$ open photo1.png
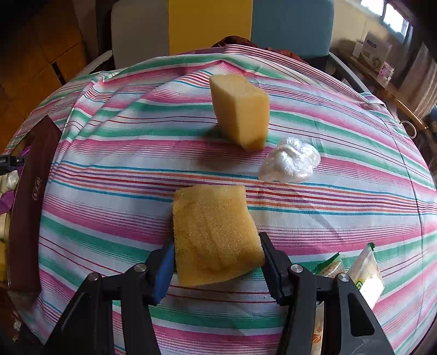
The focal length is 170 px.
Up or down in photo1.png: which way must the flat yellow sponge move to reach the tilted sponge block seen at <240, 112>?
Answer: up
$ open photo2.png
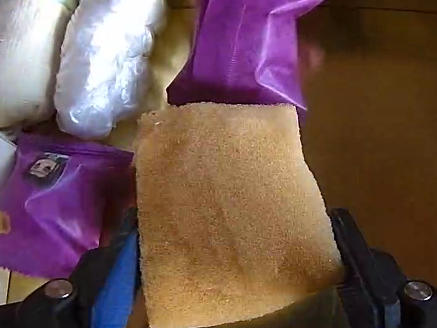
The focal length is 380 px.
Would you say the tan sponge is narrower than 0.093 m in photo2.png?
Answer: yes
